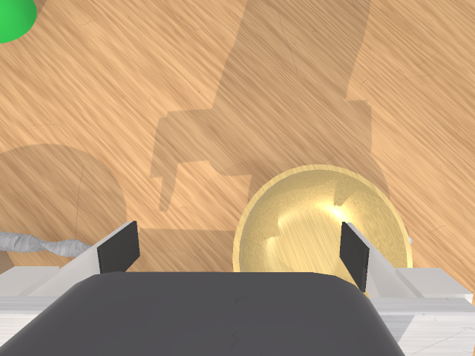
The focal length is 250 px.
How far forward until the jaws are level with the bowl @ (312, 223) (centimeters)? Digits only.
3.5
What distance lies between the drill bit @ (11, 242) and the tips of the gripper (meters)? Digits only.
0.119
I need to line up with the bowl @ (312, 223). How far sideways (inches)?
1.7 to the right
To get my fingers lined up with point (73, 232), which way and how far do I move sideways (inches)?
3.8 to the left
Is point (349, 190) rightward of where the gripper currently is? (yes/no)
yes
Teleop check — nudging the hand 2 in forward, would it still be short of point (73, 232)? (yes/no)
no
